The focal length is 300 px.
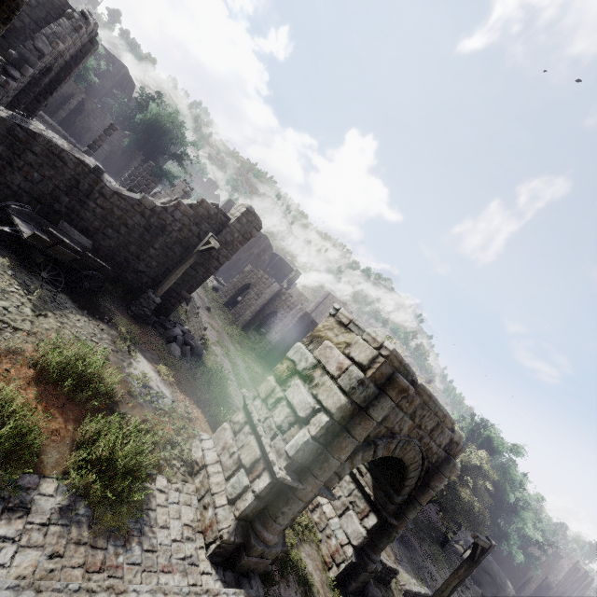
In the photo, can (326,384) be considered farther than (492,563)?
No

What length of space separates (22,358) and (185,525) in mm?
5020

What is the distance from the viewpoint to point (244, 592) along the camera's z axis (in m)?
6.27

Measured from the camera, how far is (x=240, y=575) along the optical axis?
6.66 meters

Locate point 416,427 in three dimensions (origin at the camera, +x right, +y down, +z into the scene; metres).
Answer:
(3.39, 3.72, 8.59)

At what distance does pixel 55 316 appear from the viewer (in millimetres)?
8141

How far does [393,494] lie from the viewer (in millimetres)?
9953

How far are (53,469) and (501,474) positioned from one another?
3611 centimetres

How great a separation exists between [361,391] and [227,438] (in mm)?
4131

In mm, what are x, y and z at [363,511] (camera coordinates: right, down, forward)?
(2253, 7408, 10375)

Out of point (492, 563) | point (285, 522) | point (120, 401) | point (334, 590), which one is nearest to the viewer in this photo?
point (285, 522)

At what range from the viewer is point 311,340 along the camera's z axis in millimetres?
8656

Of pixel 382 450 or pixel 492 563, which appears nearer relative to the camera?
pixel 382 450

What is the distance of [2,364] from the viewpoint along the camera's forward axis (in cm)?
588

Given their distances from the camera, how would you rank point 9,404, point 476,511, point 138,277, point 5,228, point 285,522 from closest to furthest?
point 9,404 < point 285,522 < point 5,228 < point 138,277 < point 476,511

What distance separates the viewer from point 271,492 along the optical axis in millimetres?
6855

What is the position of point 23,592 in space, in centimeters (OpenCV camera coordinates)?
(-352, 377, 383)

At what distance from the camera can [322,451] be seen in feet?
23.3

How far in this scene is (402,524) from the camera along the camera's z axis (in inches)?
401

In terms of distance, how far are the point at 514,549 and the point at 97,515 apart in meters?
34.4

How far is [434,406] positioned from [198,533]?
22.4 feet

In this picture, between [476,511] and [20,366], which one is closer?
[20,366]

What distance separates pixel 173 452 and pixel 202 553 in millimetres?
2452
